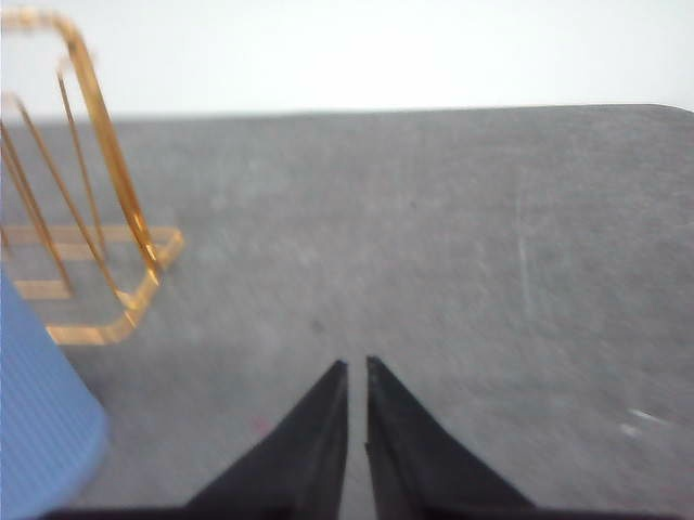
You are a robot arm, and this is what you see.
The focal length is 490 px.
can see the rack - yes
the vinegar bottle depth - not in frame
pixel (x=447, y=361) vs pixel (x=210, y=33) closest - pixel (x=447, y=361)
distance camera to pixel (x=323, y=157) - 556 millimetres
